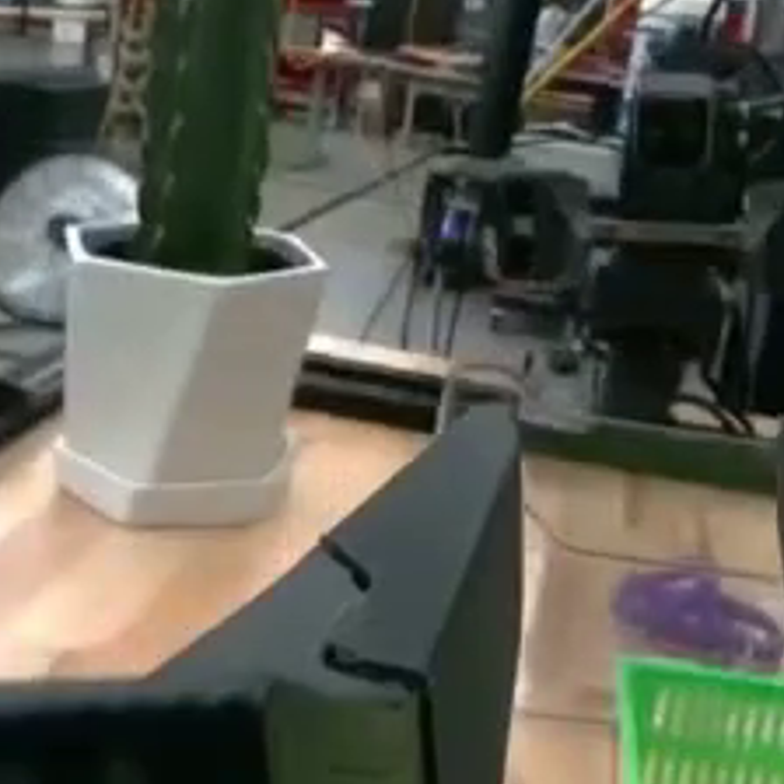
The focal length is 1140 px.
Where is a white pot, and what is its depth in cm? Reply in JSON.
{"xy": [183, 341], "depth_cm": 57.3}
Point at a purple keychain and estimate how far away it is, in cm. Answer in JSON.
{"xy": [680, 614], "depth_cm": 50.1}
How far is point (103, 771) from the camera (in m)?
0.04
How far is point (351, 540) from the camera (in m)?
0.07
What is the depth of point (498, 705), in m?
0.09
